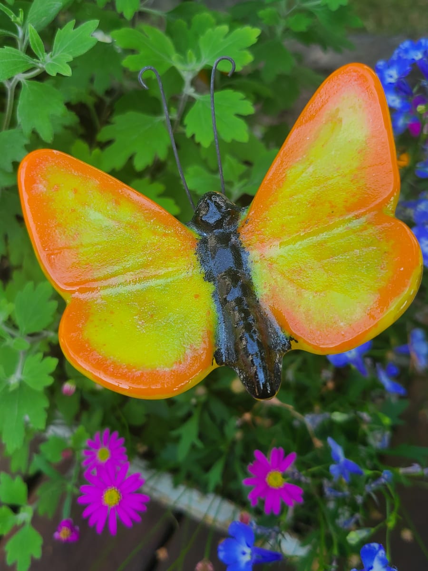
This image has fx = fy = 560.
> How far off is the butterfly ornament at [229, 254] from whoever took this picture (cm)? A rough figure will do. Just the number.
16
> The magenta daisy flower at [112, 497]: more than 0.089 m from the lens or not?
Yes
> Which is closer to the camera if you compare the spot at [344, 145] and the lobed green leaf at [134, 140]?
spot at [344, 145]
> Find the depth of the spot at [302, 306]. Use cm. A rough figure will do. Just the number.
15
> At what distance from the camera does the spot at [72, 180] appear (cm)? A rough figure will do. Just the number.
15
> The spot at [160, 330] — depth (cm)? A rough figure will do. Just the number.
15
